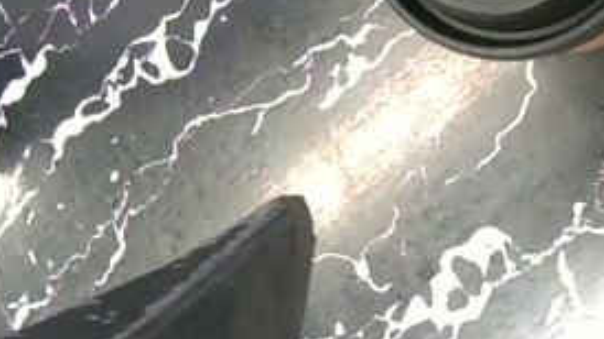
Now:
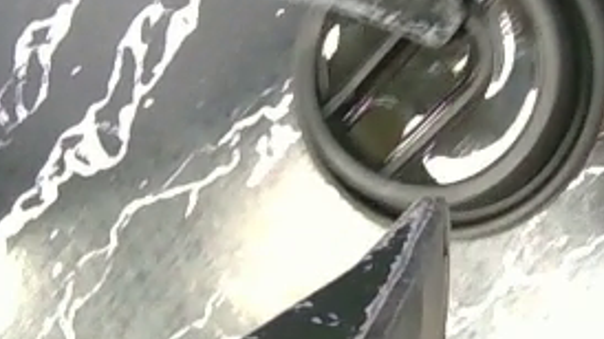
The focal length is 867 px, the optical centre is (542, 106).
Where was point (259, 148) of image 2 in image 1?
[333, 73]
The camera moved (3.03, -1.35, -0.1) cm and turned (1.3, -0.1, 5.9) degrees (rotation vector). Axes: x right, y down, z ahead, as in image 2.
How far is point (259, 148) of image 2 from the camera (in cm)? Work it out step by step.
Match in image 1: (333, 73)
Lens distortion: small
Without the rotation = (333, 73) rotated by (-1.3, 0.1, -5.9) degrees = (333, 114)
Shift in x = 333 − 259 = 74 px
Pixels from centre = 333 − 542 = -209 px
Depth = (focal length × move right − pixels from centre × move ahead) ÷ shift = (867 × 3.03 − (-209) × (-0.1)) ÷ 74 = (2627.01 − 20.9) ÷ 74 = 2606.11 ÷ 74 = 35.2 cm
